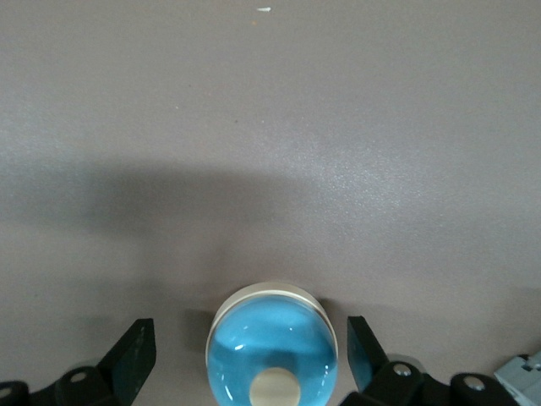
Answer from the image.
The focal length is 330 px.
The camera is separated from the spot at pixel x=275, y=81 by 6.2 inches.
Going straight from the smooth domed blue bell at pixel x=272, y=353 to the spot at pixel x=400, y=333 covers 3.0 inches.
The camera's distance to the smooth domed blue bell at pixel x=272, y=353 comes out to 5.1 inches.
